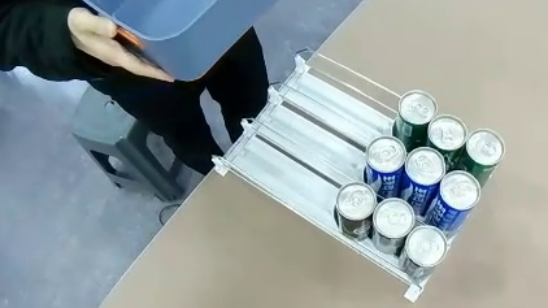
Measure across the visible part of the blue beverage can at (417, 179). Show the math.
Real size ≈ 4.4 cm
Opposite edges: (404, 174), (437, 187)
Size in pixels = √((437 - 404)² + (187 - 174)²) = 35 px
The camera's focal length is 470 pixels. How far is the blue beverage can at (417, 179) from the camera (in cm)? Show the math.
Depth = focal length × real size / size in pixels = 470 × 4.4 / 35 = 59.1 cm
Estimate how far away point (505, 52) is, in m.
0.770
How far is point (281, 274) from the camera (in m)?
0.690
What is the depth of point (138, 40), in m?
0.474
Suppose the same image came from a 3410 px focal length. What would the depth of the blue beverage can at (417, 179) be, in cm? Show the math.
Depth = focal length × real size / size in pixels = 3410 × 4.4 / 35 = 428.7 cm
